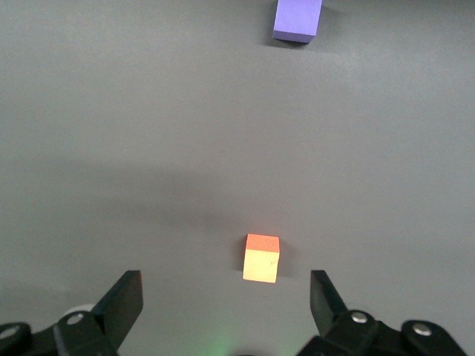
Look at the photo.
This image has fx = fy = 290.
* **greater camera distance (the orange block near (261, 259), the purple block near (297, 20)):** orange block
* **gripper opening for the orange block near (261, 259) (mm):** 60
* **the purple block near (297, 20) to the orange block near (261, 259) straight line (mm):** 386
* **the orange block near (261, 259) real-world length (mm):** 84
